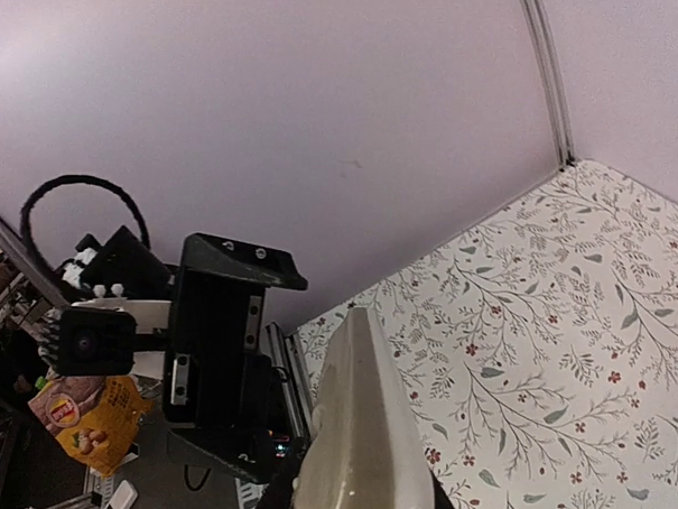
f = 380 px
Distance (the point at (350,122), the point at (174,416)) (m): 0.519
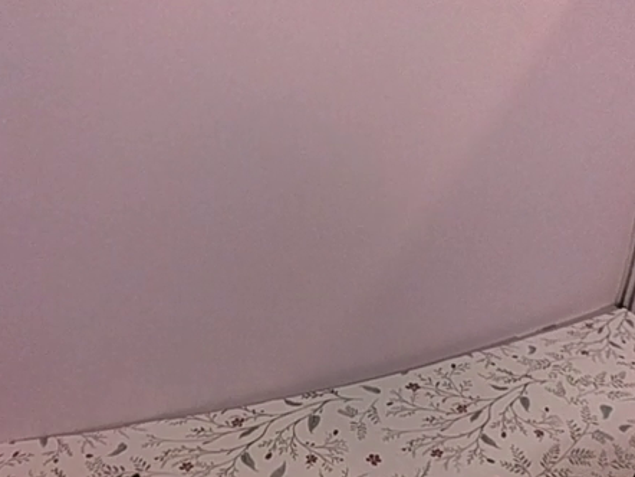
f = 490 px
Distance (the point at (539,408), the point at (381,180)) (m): 0.364
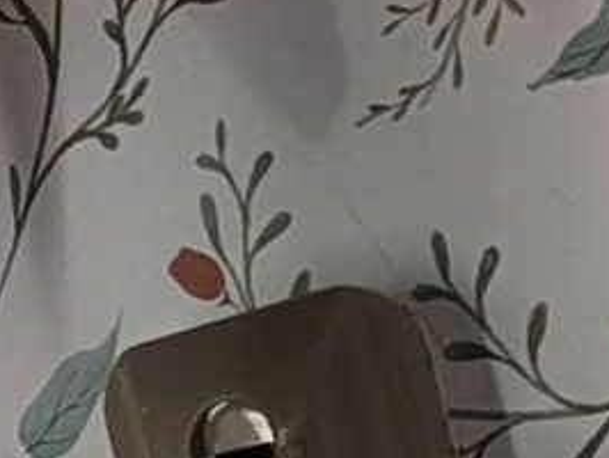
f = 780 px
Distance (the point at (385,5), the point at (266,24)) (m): 0.021
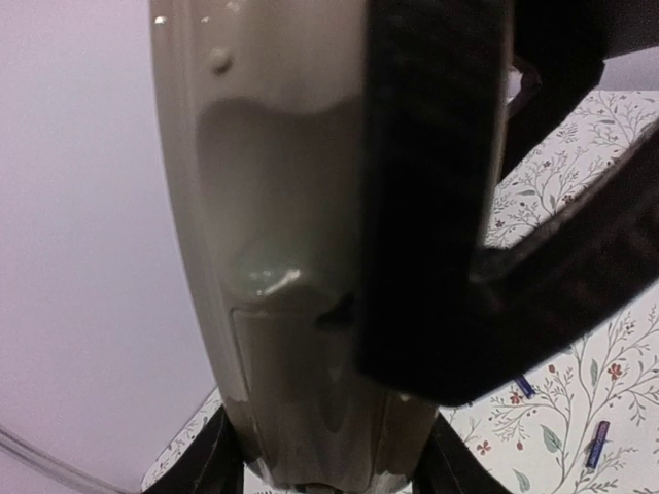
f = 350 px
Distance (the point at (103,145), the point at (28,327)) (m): 0.313
